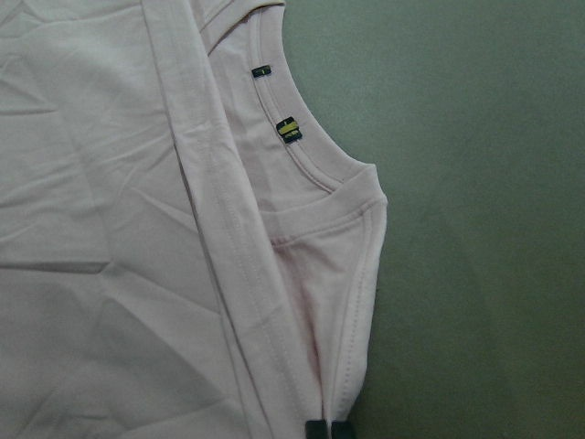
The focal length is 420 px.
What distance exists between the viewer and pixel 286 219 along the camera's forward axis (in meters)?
0.240

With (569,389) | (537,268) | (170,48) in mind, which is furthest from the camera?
(170,48)

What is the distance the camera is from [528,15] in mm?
284

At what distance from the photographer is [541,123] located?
10.06 inches

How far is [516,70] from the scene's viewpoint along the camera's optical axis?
269 mm

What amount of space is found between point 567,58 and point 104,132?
0.299 meters

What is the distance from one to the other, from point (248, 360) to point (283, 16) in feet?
0.743

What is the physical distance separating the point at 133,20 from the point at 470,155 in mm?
245

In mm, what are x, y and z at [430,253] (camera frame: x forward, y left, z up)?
(232, -75, -20)

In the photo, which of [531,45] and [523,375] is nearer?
[523,375]

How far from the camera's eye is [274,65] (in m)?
0.279

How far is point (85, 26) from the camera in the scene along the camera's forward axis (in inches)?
11.78

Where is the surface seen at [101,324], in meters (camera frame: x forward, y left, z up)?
(0.227, 0.103, -0.057)

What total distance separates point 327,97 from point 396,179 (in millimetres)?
70

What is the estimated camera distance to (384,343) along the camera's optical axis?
0.712ft

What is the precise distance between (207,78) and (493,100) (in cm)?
18.2

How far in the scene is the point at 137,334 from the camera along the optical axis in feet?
0.735

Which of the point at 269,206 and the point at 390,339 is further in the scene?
the point at 269,206

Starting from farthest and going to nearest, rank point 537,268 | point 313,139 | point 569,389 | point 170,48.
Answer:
point 170,48 → point 313,139 → point 537,268 → point 569,389

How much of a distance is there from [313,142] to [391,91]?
61mm

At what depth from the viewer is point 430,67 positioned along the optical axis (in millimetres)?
273

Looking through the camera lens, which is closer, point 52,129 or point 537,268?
point 537,268

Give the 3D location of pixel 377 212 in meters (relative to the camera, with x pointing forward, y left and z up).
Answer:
(0.231, -0.046, 0.003)
